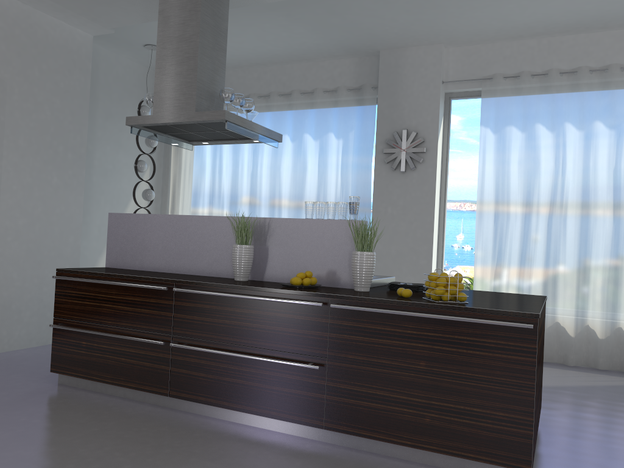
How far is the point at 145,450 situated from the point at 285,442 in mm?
762

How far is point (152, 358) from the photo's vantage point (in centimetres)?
357

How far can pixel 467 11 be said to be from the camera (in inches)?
210

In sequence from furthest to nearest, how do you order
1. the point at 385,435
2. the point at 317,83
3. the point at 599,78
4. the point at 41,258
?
the point at 317,83
the point at 599,78
the point at 41,258
the point at 385,435

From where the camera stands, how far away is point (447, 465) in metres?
2.81

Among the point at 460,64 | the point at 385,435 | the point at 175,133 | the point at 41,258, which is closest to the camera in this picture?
the point at 385,435

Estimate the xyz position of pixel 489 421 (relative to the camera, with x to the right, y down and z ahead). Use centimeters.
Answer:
(88, 93, 267)

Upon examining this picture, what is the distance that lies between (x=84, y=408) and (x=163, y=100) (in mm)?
2356

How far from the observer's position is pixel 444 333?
9.12 ft

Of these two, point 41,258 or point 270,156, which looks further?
point 270,156

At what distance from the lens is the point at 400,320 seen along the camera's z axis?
2.88 meters

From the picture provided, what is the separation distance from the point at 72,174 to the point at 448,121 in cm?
423

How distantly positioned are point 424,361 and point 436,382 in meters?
0.12

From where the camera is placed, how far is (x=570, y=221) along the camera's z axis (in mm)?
5649

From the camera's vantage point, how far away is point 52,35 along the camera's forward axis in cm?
526

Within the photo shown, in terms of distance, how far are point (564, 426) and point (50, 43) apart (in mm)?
5504

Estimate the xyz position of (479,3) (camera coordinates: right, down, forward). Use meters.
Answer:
(1.59, -2.20, 5.15)

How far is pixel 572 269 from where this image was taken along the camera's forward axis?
5.60 metres

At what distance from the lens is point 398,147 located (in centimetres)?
632

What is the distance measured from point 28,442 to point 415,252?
14.5ft

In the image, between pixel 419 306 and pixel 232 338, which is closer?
pixel 419 306

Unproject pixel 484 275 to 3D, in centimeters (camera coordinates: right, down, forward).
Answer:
(191, 46, 598)

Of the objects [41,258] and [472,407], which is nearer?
[472,407]
